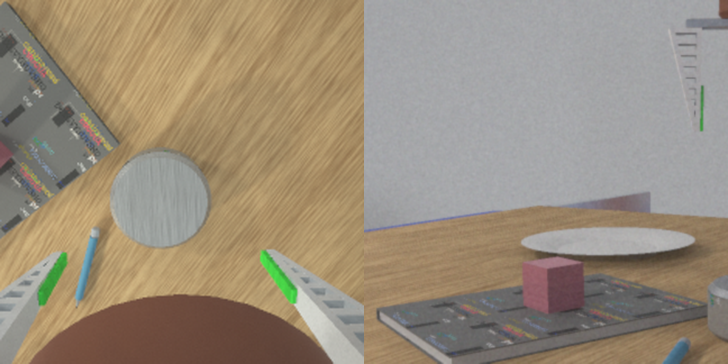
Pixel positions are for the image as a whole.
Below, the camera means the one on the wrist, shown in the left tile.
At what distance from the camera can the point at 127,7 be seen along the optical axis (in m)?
0.233

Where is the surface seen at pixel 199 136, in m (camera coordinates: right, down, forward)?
(0.013, -0.040, 0.264)

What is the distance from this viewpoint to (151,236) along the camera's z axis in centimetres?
24.6

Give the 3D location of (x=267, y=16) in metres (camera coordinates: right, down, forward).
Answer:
(0.066, -0.133, 0.244)

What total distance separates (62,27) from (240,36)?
0.148 metres

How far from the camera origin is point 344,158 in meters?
0.280

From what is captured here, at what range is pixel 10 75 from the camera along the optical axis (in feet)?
0.748

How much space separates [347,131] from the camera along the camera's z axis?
27.4cm

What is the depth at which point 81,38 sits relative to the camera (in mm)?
235

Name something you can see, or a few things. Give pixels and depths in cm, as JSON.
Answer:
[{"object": "can", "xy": [160, 199], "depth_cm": 23.9}, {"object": "pen", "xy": [87, 264], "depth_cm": 27.8}, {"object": "book", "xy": [2, 101], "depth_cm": 23.2}]

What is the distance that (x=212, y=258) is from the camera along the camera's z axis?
295 mm

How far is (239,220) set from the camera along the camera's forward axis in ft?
0.942
